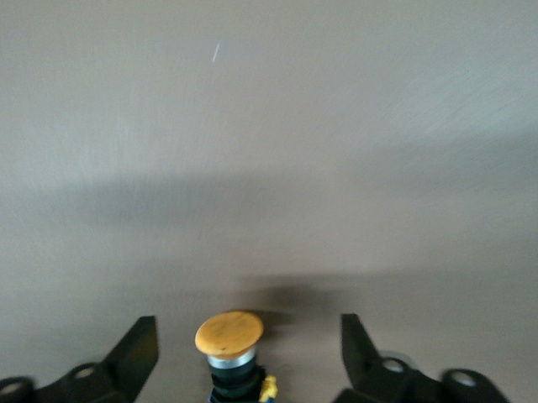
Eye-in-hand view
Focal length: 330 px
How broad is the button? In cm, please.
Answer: 3.8
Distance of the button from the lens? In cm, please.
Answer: 18.2
